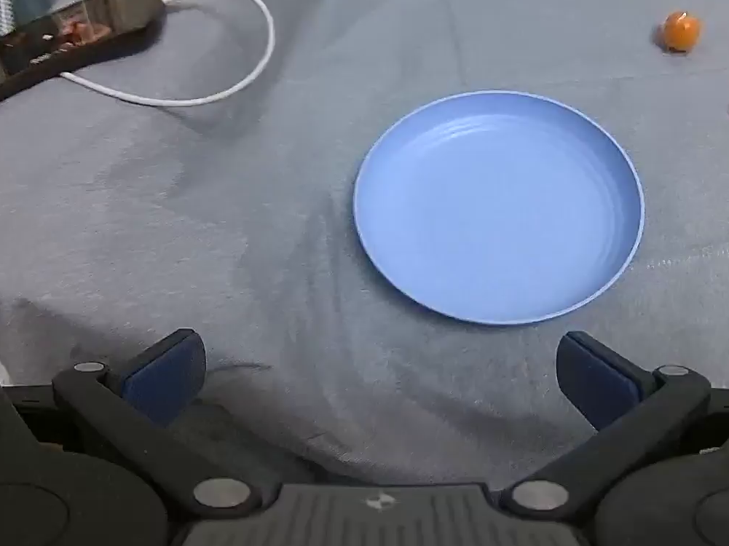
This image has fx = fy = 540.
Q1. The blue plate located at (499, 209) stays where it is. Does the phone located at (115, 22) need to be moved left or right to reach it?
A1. right

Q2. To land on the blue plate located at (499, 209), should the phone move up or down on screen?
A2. down

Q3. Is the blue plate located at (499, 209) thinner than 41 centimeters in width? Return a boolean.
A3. true

